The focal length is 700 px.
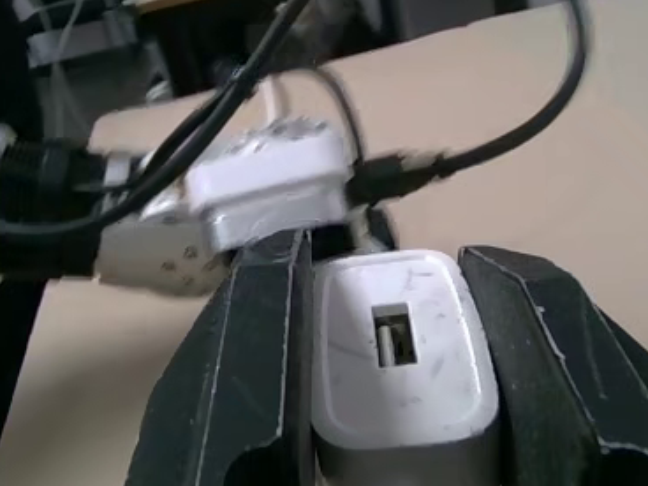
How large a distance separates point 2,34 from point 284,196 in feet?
2.66

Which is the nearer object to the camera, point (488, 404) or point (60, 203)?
point (488, 404)

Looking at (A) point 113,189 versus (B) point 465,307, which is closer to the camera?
(B) point 465,307

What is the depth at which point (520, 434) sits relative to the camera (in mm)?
74

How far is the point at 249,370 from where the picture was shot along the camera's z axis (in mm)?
66

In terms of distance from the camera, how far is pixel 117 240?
0.28 m

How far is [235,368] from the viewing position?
6.6cm

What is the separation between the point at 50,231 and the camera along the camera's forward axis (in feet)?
0.73

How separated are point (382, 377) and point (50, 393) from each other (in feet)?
0.96

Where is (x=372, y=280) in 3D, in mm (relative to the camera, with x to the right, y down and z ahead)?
(7, 5, 95)

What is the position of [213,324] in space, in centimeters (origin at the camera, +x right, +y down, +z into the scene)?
(-1.1, 0.8, 7.3)

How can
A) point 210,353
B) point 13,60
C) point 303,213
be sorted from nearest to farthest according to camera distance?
point 210,353, point 303,213, point 13,60

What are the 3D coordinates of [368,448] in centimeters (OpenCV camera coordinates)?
(0.5, 2.2, 7.6)

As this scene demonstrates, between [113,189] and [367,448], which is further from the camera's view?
[113,189]

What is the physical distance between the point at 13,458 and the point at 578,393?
0.973ft

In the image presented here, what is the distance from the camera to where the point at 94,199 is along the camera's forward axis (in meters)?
0.28

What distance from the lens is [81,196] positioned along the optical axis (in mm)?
278

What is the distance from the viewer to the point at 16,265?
283 mm

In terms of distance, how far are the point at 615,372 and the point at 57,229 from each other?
19.2 cm

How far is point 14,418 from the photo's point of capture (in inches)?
12.81

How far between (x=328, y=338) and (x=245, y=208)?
0.383 feet

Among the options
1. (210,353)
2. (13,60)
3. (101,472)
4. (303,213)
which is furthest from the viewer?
(13,60)
